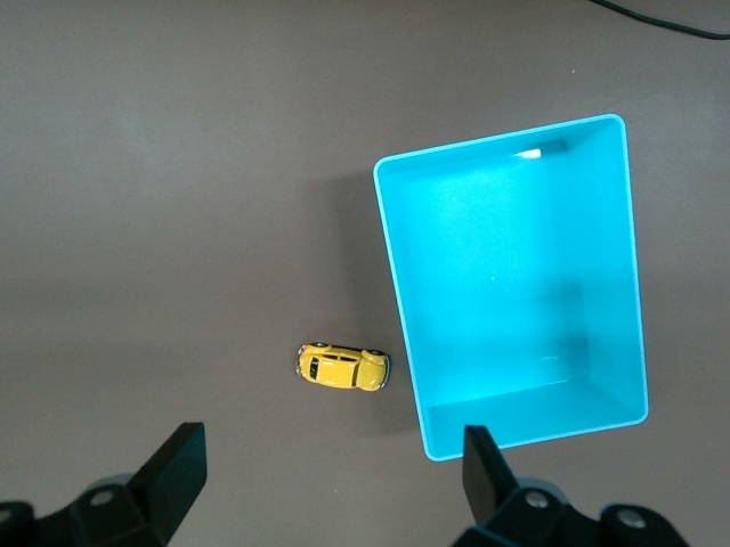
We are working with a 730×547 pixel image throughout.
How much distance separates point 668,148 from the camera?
19.82 inches

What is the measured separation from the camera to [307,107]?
0.49 metres

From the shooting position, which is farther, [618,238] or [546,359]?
[546,359]

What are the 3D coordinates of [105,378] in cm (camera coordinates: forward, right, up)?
(54.7, -32.8, -13.0)

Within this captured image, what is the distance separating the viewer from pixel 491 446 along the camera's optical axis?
0.430ft

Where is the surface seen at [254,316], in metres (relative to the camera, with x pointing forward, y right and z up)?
(0.535, -0.137, -0.050)

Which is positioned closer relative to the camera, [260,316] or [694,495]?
[260,316]

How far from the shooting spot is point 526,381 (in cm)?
54.6

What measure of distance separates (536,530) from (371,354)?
43.5 cm

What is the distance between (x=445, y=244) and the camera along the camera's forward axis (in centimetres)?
51.8

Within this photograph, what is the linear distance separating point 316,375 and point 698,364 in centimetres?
47.7

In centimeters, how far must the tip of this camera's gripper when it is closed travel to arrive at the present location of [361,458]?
44.4

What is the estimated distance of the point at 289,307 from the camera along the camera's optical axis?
53.4 centimetres

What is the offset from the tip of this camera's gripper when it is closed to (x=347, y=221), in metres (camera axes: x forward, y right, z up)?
(0.352, -0.013, 0.122)

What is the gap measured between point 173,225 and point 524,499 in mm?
500

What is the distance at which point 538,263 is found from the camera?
522mm

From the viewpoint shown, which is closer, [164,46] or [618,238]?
[618,238]

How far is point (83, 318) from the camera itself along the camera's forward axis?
0.53 metres

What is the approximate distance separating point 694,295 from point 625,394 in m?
0.19

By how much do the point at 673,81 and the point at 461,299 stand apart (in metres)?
0.34

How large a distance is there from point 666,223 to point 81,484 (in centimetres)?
80.5

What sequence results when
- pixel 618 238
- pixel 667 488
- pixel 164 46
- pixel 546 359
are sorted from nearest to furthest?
1. pixel 618 238
2. pixel 164 46
3. pixel 546 359
4. pixel 667 488

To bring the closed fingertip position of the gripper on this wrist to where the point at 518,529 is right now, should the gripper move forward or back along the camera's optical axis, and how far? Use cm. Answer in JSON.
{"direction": "back", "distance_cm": 7.0}

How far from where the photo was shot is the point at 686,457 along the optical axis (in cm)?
57.1

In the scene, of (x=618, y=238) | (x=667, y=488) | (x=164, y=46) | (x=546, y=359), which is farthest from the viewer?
(x=667, y=488)

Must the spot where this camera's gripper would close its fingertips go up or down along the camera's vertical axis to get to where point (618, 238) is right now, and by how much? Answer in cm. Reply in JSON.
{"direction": "up", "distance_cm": 9.4}

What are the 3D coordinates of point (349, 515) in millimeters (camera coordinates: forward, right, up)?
(585, -24, -321)
